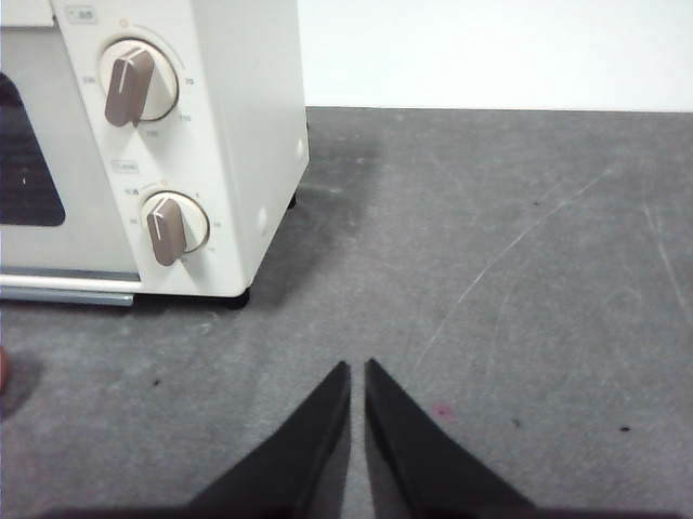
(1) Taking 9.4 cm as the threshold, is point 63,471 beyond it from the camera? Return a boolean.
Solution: true
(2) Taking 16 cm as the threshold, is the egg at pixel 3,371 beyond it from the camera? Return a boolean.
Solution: true
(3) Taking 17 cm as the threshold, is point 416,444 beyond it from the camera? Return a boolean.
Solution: false
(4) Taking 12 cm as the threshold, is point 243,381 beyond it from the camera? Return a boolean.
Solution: true
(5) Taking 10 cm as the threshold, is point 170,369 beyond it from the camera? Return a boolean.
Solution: true
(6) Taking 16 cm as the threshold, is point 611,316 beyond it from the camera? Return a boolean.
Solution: true
